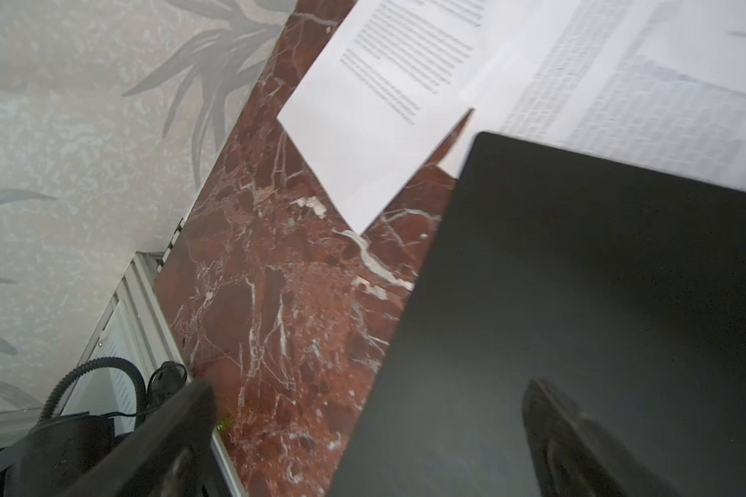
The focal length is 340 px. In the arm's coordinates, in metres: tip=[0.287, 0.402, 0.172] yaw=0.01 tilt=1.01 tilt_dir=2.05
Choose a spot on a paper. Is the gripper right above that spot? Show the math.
Paper: at (373, 108)
Spot straight below the gripper: (506, 368)
Offset right in the image ≈ -0.094 m
Offset up in the image ≈ 0.219 m
Image right, in the arm's axes = (cos(yaw), sin(yaw)) = (cos(0.01), sin(0.01)) = (1.000, 0.010)
Image up, in the arm's axes = (-sin(yaw), cos(yaw)) = (-0.010, 1.000)
Move = offset right × image right + offset up × image up = -0.094 × (1.000, 0.010) + 0.219 × (-0.010, 1.000) = (-0.096, 0.218) m
New position = tip + move = (0.287, 0.402) + (-0.096, 0.218) = (0.191, 0.620) m
Length of the move = √((-0.096)² + 0.218²) = 0.238 m
Lined up (within 0.02 m)? 0.238 ≥ 0.02, so no
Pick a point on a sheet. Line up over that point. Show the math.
Sheet: at (570, 88)
Spot straight below the gripper: (506, 368)
Offset right in the image ≈ 0.070 m
Offset up in the image ≈ 0.168 m
Image right, in the arm's axes = (cos(yaw), sin(yaw)) = (cos(0.01), sin(0.01)) = (1.000, 0.010)
Image up, in the arm's axes = (-sin(yaw), cos(yaw)) = (-0.010, 1.000)
Move = offset right × image right + offset up × image up = 0.070 × (1.000, 0.010) + 0.168 × (-0.010, 1.000) = (0.068, 0.169) m
New position = tip + move = (0.287, 0.402) + (0.068, 0.169) = (0.355, 0.571) m
Length of the move = √(0.068² + 0.169²) = 0.182 m
Already lined up (within 0.02 m)? 0.182 ≥ 0.02, so no
